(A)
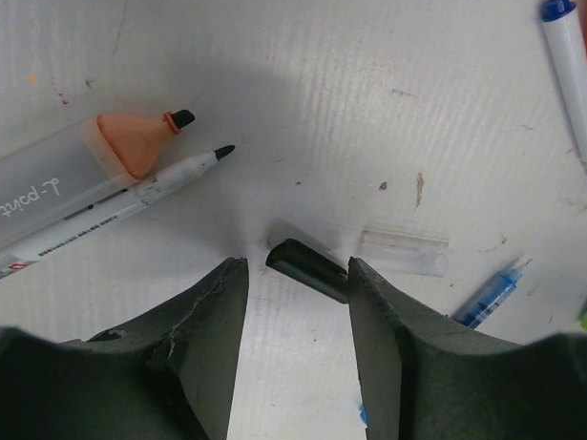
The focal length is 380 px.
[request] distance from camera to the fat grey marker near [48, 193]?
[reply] ~116 mm
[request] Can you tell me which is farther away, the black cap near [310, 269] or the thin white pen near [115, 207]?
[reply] the black cap
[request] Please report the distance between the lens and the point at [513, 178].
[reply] ~162 mm
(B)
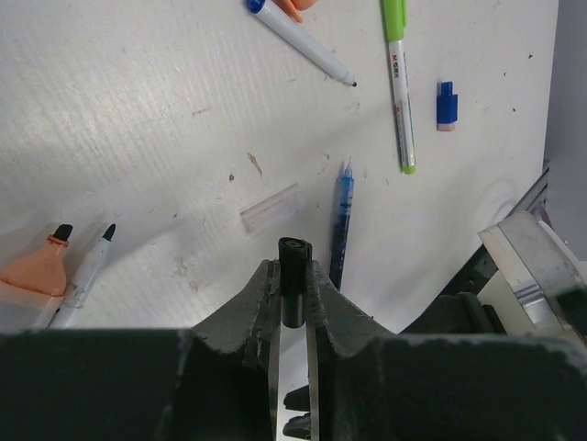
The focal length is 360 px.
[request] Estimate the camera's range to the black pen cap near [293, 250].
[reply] ~138 mm
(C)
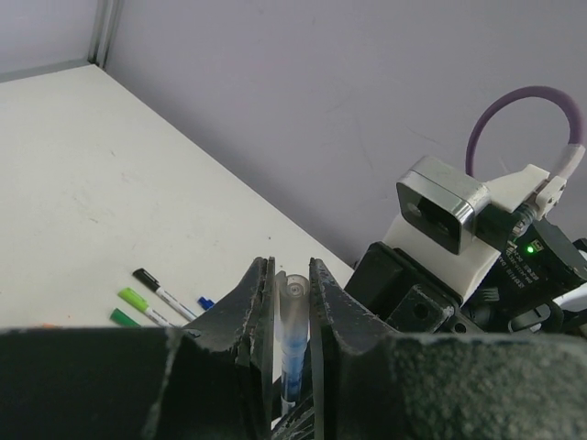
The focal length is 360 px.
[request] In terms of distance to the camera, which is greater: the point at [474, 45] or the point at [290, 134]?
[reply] the point at [290, 134]
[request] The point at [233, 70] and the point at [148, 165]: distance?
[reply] ~241 mm
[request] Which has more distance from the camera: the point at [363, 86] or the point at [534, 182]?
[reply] the point at [363, 86]
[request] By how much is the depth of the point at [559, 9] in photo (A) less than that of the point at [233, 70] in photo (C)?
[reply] 561 mm
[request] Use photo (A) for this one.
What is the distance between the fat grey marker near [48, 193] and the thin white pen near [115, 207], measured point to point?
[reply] ~20 mm
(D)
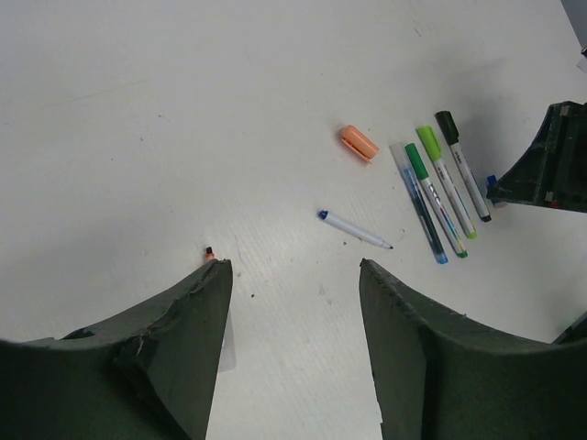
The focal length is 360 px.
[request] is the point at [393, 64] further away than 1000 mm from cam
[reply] no
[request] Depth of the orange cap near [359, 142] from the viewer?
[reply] ~360 mm
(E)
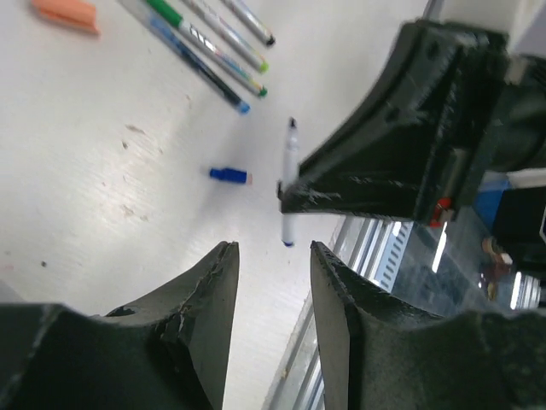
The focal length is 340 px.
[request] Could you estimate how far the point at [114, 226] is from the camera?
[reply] ~261 mm
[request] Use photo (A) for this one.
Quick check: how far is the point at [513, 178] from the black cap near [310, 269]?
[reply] ~97 mm
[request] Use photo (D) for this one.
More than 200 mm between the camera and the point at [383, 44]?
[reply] yes
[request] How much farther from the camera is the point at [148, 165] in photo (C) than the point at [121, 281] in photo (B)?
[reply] 487 mm
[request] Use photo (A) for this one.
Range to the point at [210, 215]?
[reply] ~144 mm
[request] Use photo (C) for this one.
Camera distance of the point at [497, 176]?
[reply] ~598 mm
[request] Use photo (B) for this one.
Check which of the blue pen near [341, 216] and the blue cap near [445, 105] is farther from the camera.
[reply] the blue cap
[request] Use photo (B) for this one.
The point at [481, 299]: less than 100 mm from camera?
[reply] no
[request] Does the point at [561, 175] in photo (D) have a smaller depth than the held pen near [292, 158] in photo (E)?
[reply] no
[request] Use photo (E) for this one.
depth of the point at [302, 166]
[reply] ~200 mm
